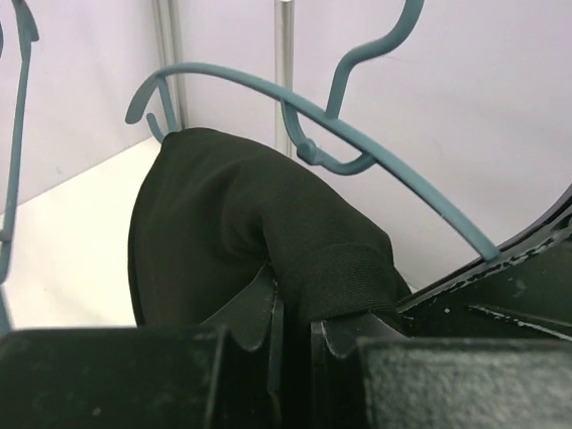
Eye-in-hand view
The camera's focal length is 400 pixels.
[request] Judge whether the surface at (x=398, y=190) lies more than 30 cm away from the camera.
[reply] yep
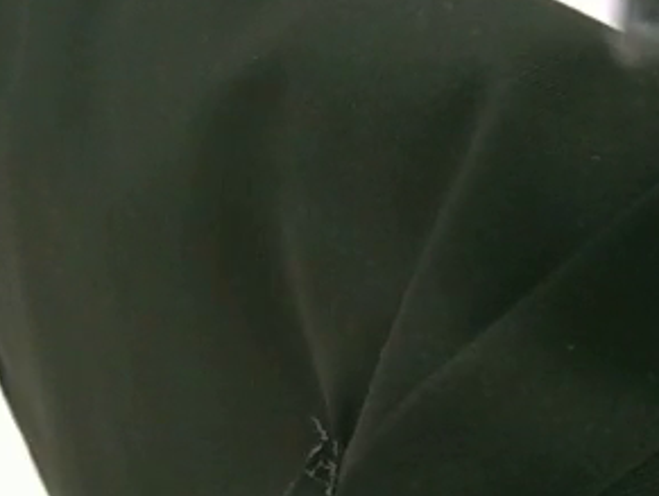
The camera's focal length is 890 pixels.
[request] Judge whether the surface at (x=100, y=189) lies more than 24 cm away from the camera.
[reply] nope
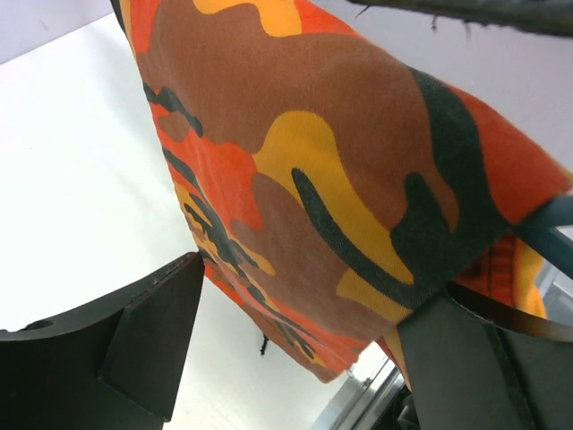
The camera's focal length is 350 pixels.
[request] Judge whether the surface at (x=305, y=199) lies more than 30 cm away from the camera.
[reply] nope
